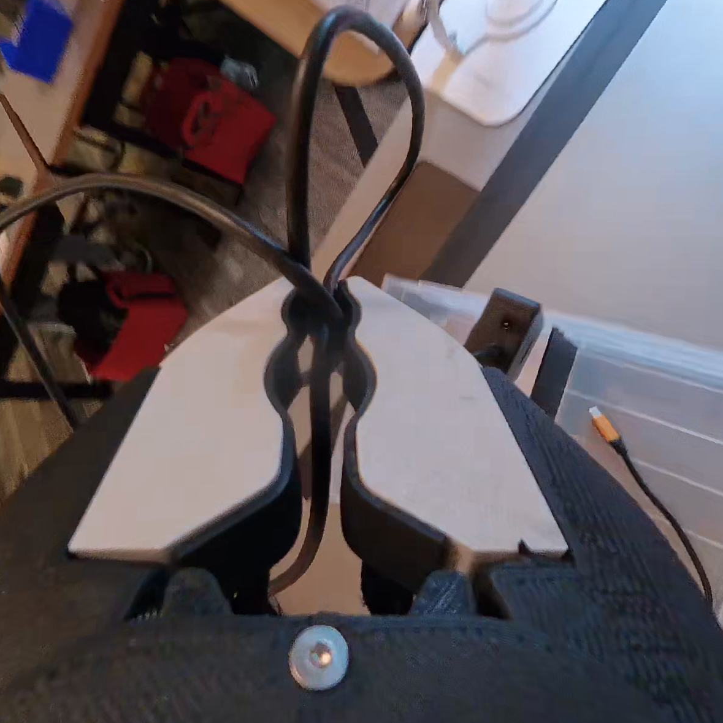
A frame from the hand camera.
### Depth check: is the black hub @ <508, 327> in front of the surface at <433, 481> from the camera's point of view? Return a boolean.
false

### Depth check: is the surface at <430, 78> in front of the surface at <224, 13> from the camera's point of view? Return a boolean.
true

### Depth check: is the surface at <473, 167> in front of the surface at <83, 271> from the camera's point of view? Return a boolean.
true

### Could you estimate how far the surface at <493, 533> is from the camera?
70 mm

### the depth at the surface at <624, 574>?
67 mm

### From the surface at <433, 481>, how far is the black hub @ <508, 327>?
297 mm

